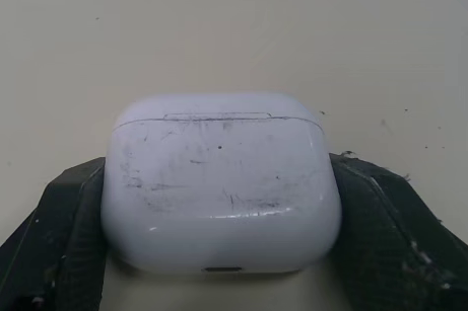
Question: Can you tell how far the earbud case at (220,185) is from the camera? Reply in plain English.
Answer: The earbud case at (220,185) sits 7.9 centimetres from the camera.

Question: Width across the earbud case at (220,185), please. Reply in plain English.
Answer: The width of the earbud case at (220,185) is 4.8 centimetres.

